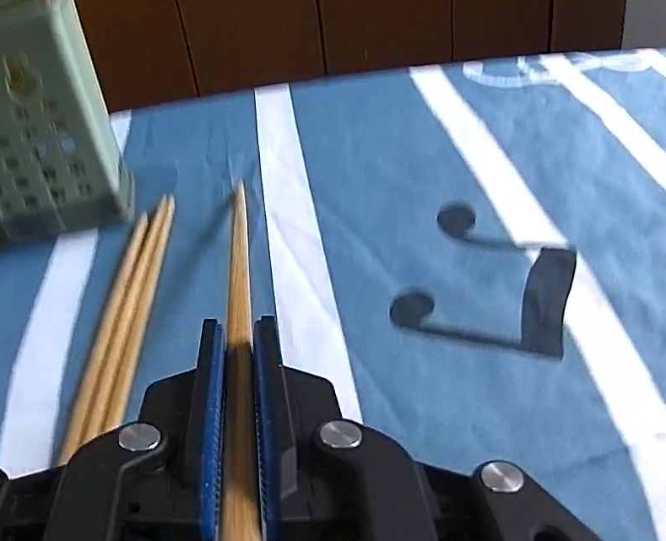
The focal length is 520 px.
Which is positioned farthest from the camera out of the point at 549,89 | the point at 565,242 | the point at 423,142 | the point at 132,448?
the point at 549,89

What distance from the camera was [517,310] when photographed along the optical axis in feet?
0.78

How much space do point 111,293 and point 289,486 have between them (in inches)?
8.67

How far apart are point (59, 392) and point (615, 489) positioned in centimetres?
24.4

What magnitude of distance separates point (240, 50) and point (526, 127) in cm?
118.2

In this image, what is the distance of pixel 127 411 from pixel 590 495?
194 mm

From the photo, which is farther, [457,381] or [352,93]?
[352,93]

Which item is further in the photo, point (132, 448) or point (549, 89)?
point (549, 89)

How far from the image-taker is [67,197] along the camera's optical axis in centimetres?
27.7

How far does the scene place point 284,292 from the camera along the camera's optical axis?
25.6 cm

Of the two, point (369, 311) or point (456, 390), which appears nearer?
point (456, 390)

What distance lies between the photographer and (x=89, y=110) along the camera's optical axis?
9.69 inches

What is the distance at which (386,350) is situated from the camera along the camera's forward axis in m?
0.23

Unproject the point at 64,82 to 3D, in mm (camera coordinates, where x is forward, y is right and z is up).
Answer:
(226, -134, 94)

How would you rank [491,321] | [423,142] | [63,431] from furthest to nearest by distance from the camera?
1. [423,142]
2. [491,321]
3. [63,431]

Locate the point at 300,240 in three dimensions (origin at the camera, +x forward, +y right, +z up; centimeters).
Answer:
(28.2, -1.7, 1.6)

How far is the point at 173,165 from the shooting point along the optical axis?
339 mm

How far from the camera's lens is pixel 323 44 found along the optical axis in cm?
139.4

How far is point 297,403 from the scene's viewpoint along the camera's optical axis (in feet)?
0.29

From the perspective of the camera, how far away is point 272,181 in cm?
31.9

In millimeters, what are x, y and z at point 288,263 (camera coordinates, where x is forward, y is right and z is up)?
(270, -23, 4)

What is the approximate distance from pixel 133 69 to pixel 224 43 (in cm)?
26.9

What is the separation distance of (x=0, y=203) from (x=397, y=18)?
4.514ft
